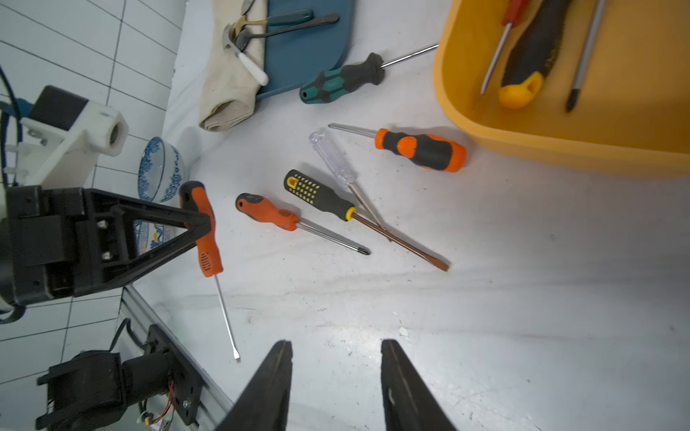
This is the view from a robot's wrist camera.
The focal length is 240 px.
If the loose screwdrivers near (325, 198) and the tools near (530, 55) swapped places, would the loose screwdrivers near (325, 198) end up closer to the camera than it is now?
Answer: Yes.
Does the loose screwdrivers near (325, 198) miss out on being the more distant of it and the tools near (530, 55) from the lens?
Answer: No.
Would a right-to-left scan of this photo reach the tools near (530, 55) before the loose screwdrivers near (325, 198)?
Answer: Yes.
If every pixel's x is replaced by the image width minus x, which side of the loose screwdrivers near (325, 198) does the tools near (530, 55) land on, right or left?
Answer: Left.
Which of the loose screwdrivers near (325, 198) or the tools near (530, 55) survives longer if the picture is cropped upward from its bottom?
Answer: The tools.
